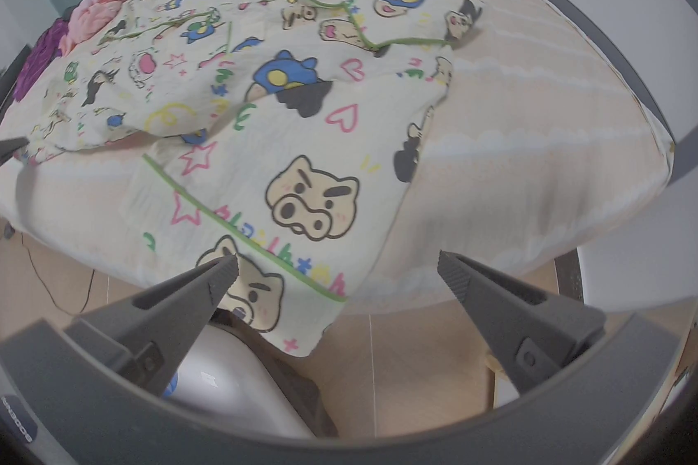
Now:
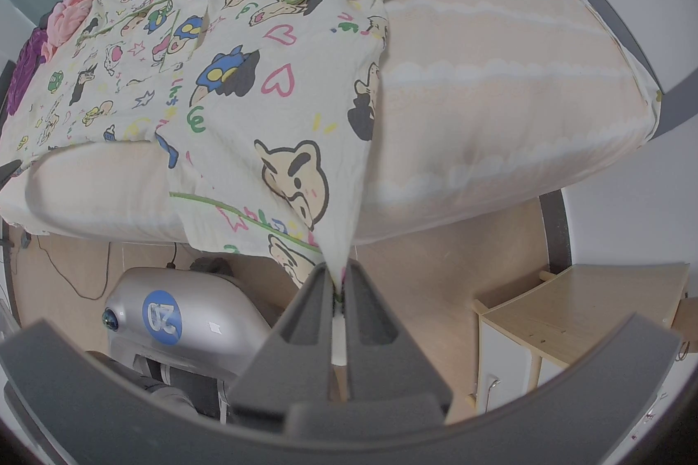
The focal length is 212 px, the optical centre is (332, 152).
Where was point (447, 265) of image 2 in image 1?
[462, 322]
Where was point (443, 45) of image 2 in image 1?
[515, 111]
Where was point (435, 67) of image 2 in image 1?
[513, 134]
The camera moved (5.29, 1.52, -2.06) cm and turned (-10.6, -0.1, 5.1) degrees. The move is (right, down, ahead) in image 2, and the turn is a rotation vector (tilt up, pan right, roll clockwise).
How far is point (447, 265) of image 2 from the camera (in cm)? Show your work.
Match in image 1: (462, 322)
Lens distortion: too large to triangulate
Estimated depth: about 45.5 cm
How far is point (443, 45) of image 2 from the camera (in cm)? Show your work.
Match in image 1: (515, 111)
Lens distortion: too large to triangulate
Estimated depth: about 14.4 cm
